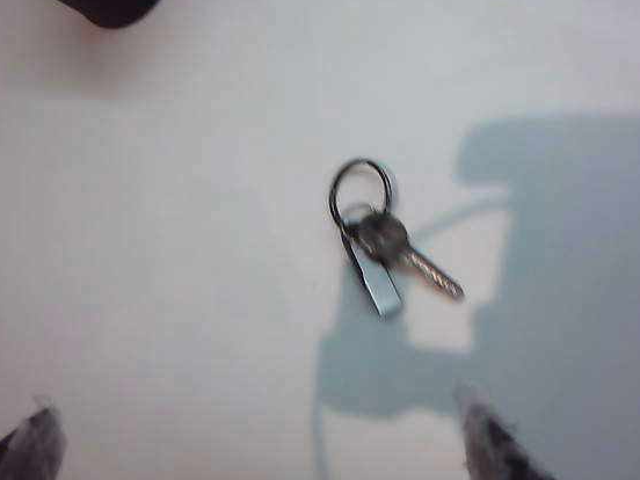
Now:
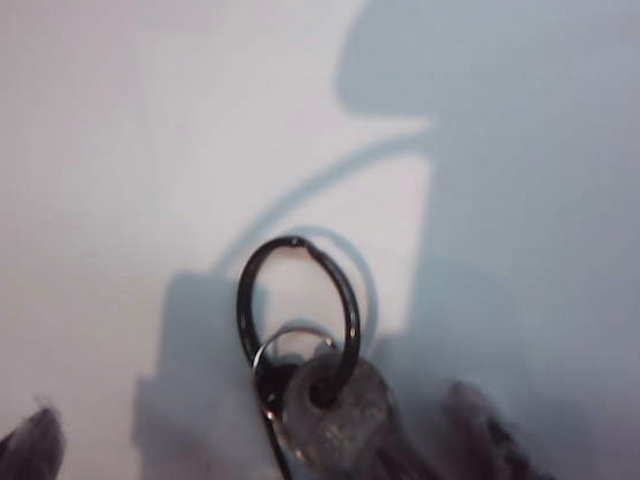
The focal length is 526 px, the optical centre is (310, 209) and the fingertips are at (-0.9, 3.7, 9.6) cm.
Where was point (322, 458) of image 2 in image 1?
[377, 250]
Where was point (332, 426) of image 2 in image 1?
[380, 237]
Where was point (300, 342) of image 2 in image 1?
[359, 213]
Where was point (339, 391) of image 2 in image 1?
[381, 224]
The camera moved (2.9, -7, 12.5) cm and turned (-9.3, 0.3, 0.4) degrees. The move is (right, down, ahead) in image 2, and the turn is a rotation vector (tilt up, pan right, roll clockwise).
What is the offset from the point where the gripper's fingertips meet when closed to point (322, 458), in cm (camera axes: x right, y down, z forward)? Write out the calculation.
Match in image 1: (377, 250)
Lens distortion: small
With the camera's turn undone = (377, 250) rotated by (9.3, -0.3, -0.4) degrees = (374, 164)
Parallax in y = 164 - 458 = -294 px
Pixels from centre = 164 - 209 = -45 px
Depth = (focal length · move down - pixels from centre · move ahead) / parallax = (526 · (-7) - (-45) · 12.5) / (-294) = (-3682 - (-562.5)) / (-294) = -3119.5 / (-294) = 10.6 cm
Right of the camera = (x - centre x) · depth / focal length = (322 - 310) · 10.6 / 526 = 0.2 cm
Down from the camera = (y - centre y) · depth / focal length = (458 - 209) · 10.6 / 526 = 5.0 cm
Offset = (right, down, depth) - fingertips = (0.2, 5.0, 10.6) - (-0.9, 3.7, 9.6) = (1.1, 1.3, 1.0) cm
Between the fingers? maybe
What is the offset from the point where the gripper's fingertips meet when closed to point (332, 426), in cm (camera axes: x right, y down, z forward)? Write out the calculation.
Match in image 1: (380, 237)
Lens distortion: small
With the camera's turn undone = (380, 237) rotated by (9.3, -0.3, -0.4) degrees = (377, 151)
Parallax in y = 151 - 426 = -275 px
Pixels from centre = 151 - 209 = -58 px
Depth = (focal length · move down - pixels from centre · move ahead) / parallax = (526 · (-7) - (-58) · 12.5) / (-275) = (-3682 - (-725)) / (-275) = -2957 / (-275) = 10.8 cm
Right of the camera = (x - centre x) · depth / focal length = (332 - 310) · 10.8 / 526 = 0.5 cm
Down from the camera = (y - centre y) · depth / focal length = (426 - 209) · 10.8 / 526 = 4.5 cm
Offset = (right, down, depth) - fingertips = (0.5, 4.5, 10.8) - (-0.9, 3.7, 9.6) = (1.4, 0.8, 1.2) cm
Between the fingers? maybe
